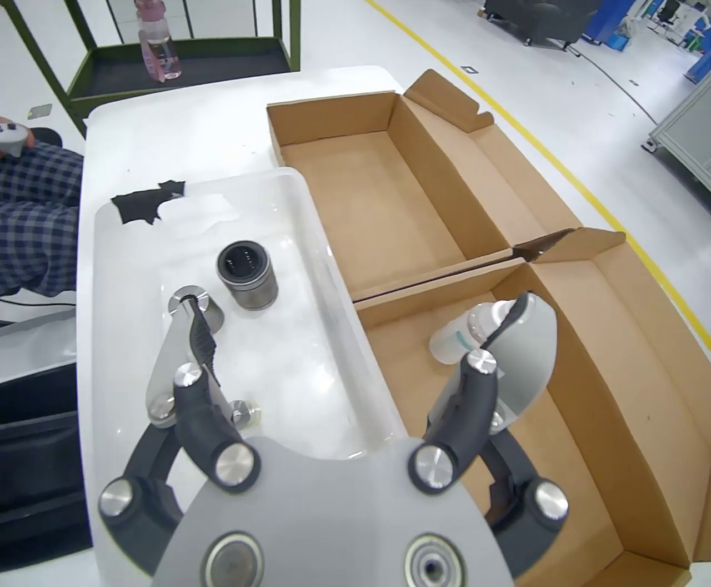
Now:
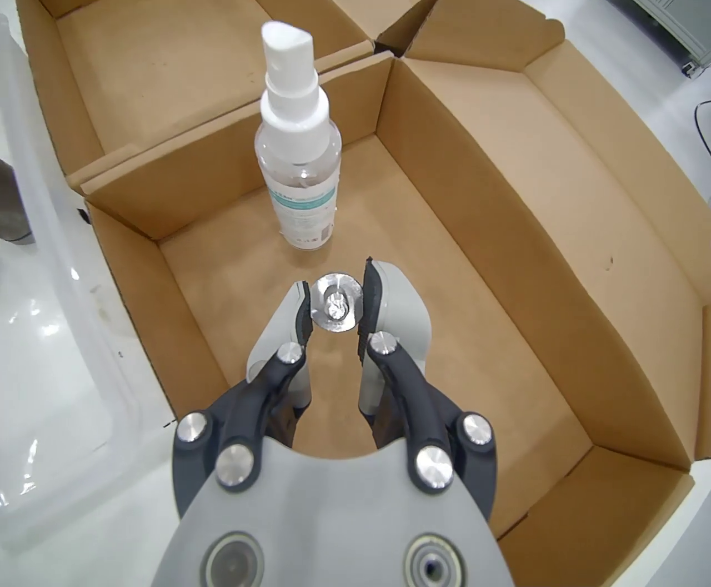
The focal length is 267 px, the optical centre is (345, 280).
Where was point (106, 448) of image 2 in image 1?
hidden
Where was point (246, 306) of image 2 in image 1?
[400, 394]
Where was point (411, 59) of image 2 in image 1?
[535, 264]
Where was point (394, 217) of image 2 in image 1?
hidden
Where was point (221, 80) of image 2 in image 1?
[393, 230]
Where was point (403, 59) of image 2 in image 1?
[530, 263]
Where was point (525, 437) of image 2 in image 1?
[578, 535]
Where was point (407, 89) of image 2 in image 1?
[528, 279]
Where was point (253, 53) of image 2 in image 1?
[414, 215]
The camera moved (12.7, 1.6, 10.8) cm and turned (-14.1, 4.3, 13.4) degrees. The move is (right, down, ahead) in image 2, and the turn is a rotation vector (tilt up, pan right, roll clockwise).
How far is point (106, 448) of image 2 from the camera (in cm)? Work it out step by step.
In image 1: hidden, so can't triangulate
Estimated depth ≈ 16.9 cm
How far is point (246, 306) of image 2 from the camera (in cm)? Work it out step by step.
In image 1: (400, 394)
Lens distortion: small
Without the rotation = (400, 394) rotated by (14.1, -4.3, -13.4) degrees = (392, 310)
Parallax in x = 392 − 246 = 146 px
Pixels from centre = 392 − 345 = 47 px
Depth = (focal length × move right − pixels from centre × move ahead) ÷ parallax = (267 × 12.7 − 47 × 10.8) ÷ 146 = (3390.9 − 507.6) ÷ 146 = 2883.3 ÷ 146 = 19.7 cm
